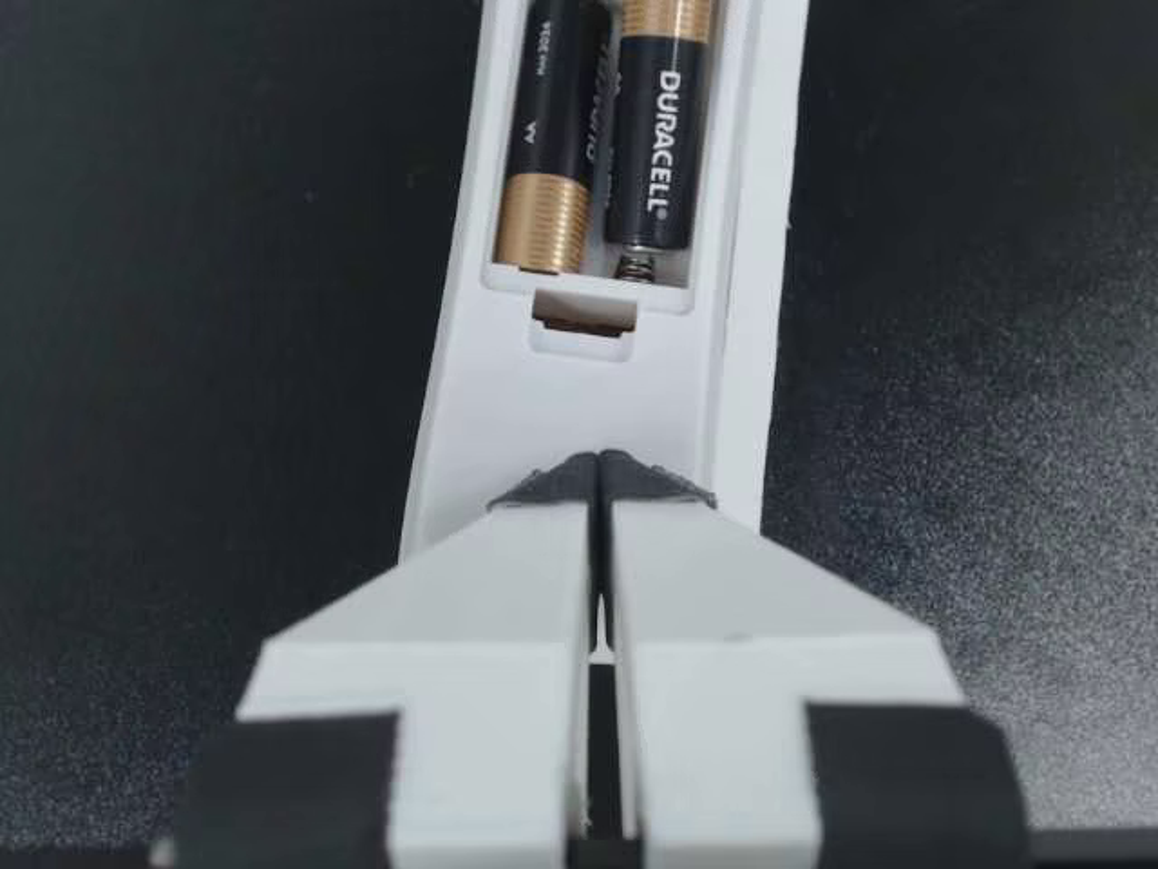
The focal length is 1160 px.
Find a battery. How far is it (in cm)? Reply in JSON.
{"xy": [565, 71], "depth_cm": 18.5}
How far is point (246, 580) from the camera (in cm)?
19.9
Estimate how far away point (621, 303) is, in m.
0.18
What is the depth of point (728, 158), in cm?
19.0
